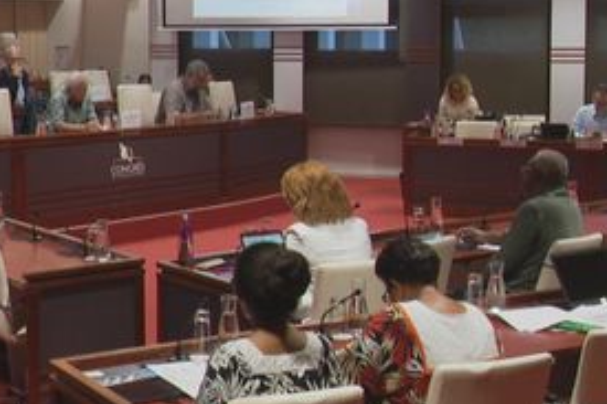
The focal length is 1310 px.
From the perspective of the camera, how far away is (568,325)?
15.1 feet

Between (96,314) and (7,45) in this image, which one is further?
(7,45)

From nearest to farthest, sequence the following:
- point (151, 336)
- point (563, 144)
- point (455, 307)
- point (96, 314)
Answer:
point (455, 307)
point (96, 314)
point (151, 336)
point (563, 144)

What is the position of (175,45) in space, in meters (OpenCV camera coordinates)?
(-1.55, -1.90, 15.81)

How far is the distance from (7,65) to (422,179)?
3.66m

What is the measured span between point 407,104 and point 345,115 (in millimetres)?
742

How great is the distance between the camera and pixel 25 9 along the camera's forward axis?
1601cm

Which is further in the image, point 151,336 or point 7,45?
point 7,45

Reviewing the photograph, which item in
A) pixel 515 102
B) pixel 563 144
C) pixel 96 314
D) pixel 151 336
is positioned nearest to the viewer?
pixel 96 314

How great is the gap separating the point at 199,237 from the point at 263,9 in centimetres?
500

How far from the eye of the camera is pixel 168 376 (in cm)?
382

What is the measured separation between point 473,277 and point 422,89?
9571mm

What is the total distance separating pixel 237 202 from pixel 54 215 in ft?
7.22

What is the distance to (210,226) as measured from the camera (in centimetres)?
1094

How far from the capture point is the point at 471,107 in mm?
11802

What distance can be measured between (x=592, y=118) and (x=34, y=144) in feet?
15.4

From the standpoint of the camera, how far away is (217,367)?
337cm

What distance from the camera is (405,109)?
14.5 meters

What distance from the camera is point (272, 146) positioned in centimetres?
1208

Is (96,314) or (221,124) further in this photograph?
(221,124)

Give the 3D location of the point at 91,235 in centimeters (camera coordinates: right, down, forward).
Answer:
(-94, 15, 583)

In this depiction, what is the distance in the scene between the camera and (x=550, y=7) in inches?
550

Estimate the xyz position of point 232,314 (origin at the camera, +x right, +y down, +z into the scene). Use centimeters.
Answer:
(-23, 36, 422)
